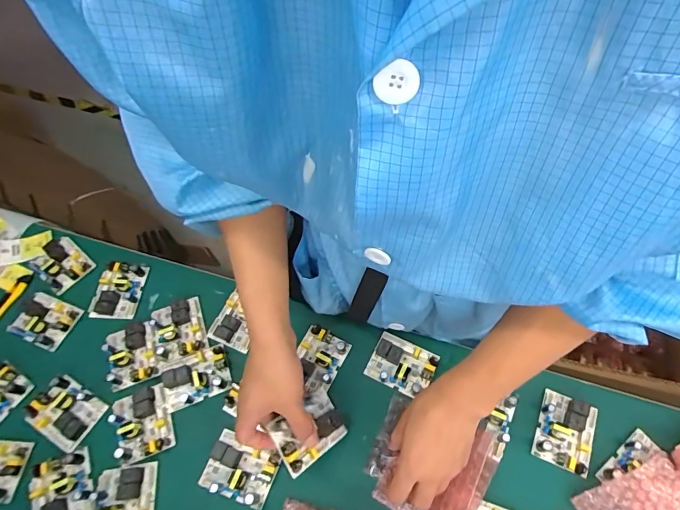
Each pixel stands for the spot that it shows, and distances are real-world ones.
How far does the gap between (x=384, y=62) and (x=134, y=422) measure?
0.521 meters

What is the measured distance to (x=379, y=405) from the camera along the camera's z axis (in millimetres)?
515

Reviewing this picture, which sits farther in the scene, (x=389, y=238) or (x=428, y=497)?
(x=428, y=497)

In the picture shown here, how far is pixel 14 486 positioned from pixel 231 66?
0.577m

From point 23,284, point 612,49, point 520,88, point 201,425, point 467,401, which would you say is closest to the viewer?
point 612,49

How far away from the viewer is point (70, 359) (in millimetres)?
586

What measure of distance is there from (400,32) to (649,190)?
132mm

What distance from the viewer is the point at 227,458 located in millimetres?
484

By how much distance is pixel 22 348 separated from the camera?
59.5 cm

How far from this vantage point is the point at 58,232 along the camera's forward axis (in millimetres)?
694

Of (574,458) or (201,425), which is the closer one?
(574,458)

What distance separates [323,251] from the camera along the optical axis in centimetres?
43.8

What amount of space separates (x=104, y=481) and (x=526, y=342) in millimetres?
492

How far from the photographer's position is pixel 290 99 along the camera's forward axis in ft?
0.848

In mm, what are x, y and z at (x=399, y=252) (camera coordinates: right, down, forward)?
(42, -2, 280)

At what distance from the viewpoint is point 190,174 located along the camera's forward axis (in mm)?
337

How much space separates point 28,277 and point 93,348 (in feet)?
0.568

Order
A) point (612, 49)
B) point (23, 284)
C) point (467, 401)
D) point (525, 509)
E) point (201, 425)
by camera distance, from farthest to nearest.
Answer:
point (23, 284) > point (201, 425) > point (525, 509) > point (467, 401) > point (612, 49)

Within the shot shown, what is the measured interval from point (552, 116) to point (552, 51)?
32 millimetres

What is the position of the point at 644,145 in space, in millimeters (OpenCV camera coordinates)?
(136, -49, 174)

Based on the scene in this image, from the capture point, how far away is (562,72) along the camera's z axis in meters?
0.180

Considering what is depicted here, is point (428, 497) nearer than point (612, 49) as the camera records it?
No

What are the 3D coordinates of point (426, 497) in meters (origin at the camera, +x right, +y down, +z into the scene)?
(0.088, 0.245, 0.411)
